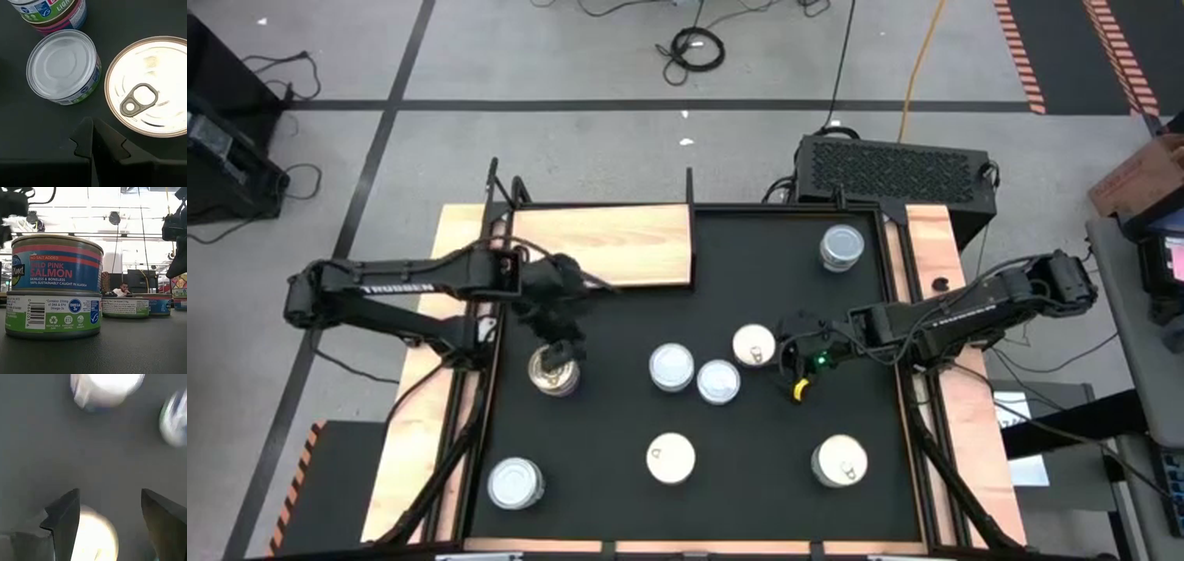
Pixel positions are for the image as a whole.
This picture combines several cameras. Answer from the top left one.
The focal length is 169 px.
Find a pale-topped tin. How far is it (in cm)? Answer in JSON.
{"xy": [62, 66], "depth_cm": 18.4}
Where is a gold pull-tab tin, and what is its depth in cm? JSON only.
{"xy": [164, 85], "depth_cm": 13.4}
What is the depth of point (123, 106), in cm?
13.9
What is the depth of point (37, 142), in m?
0.206
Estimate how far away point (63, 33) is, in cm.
19.4
